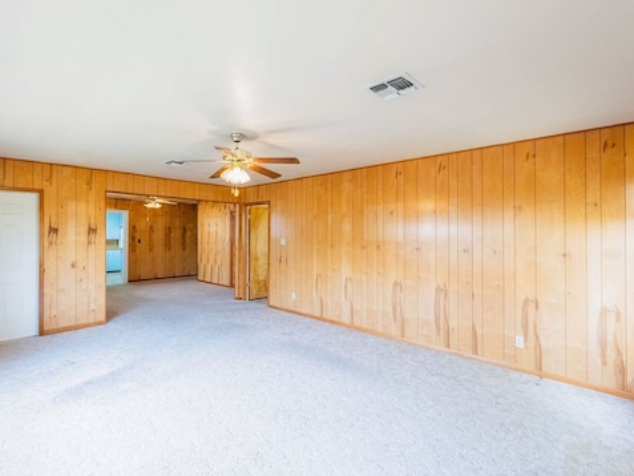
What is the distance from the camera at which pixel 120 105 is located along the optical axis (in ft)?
8.25

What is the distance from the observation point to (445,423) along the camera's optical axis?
8.87ft

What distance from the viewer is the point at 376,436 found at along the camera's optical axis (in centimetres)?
248

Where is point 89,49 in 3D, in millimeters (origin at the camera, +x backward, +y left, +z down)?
(-1733, 1217, -1004)

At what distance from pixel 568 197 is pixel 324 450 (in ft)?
10.6

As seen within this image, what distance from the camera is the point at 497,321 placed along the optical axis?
4.01 meters

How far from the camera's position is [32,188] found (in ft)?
14.1

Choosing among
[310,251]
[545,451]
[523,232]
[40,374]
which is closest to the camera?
[545,451]

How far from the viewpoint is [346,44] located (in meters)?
1.79

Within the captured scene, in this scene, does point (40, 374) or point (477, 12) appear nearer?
point (477, 12)

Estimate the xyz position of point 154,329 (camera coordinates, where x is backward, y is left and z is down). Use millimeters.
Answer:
(-4846, 2370, 1316)

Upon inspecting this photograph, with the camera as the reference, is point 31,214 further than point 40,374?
Yes

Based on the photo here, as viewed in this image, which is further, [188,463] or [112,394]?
[112,394]

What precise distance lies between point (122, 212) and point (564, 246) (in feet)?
30.9

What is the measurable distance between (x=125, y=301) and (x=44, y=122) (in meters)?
4.75

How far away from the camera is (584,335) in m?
3.53

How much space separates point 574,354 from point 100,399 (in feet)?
14.2

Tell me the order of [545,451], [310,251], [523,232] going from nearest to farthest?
[545,451] → [523,232] → [310,251]

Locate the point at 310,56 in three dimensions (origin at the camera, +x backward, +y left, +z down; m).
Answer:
(-1.90, 0.05, -0.99)

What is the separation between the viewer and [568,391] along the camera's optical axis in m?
3.40

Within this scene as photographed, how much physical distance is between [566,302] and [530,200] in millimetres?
1049

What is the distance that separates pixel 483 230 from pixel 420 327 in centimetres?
143

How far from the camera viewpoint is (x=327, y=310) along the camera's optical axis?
5.66 m
